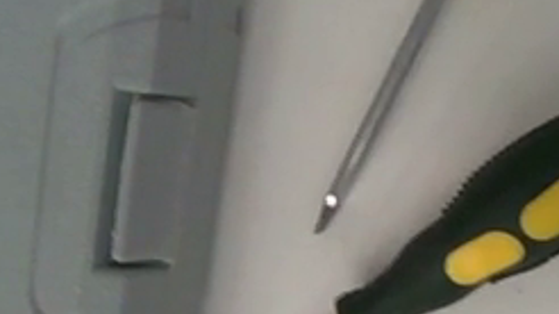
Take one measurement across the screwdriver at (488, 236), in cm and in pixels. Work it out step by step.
Actual size: about 2.2 cm
Edge pixels: (459, 195), (516, 274)
Apparent size = sqrt((516 - 459)^2 + (274 - 195)^2) = 97 px
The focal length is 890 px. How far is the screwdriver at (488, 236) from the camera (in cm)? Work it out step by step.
Depth = focal length * actual size / apparent size = 890 * 2.2 / 97 = 20.2 cm
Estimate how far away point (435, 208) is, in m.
0.225
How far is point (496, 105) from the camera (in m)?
0.215
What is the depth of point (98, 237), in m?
0.217
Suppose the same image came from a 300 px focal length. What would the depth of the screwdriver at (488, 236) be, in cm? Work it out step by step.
Depth = focal length * actual size / apparent size = 300 * 2.2 / 97 = 6.8 cm
